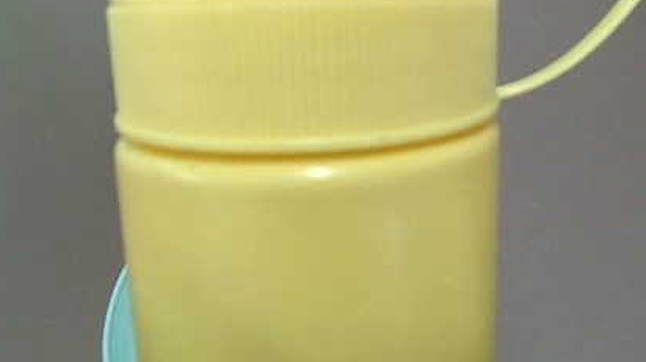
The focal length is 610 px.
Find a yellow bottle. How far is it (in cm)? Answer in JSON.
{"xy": [308, 102], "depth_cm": 6.9}
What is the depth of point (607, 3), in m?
0.50
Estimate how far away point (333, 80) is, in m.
0.07
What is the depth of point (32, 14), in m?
0.61
